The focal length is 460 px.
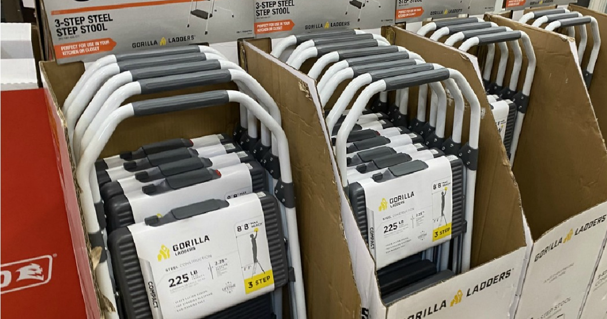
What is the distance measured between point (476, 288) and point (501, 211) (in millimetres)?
282

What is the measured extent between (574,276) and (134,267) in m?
1.23

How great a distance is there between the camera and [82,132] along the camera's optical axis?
92cm

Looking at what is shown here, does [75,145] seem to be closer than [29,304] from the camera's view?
Yes

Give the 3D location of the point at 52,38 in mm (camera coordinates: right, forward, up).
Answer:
(-576, 1046, 278)

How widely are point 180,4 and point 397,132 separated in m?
0.70

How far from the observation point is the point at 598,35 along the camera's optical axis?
180 cm

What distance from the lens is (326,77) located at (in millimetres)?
1188

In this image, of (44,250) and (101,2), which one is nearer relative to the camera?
(101,2)

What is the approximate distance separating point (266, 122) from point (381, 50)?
1.55 feet

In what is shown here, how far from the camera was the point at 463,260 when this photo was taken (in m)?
1.36

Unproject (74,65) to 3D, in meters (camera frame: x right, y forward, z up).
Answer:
(-0.55, 1.10, 0.23)

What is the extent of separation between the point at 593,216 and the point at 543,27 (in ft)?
3.11

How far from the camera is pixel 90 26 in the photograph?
3.57 ft

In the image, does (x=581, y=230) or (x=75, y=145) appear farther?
(x=581, y=230)

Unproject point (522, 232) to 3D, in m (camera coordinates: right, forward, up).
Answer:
(0.55, 1.15, -0.18)

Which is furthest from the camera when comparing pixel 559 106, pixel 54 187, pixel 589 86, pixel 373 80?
pixel 589 86

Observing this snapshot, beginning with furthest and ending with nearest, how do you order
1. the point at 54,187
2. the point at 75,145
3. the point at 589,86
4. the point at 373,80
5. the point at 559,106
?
the point at 589,86, the point at 559,106, the point at 54,187, the point at 373,80, the point at 75,145

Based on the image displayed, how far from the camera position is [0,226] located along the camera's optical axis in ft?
4.08

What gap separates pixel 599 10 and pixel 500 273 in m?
2.25

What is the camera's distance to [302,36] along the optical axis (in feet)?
4.46

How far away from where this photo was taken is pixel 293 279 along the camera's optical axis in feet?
3.64

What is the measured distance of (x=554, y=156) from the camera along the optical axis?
160cm
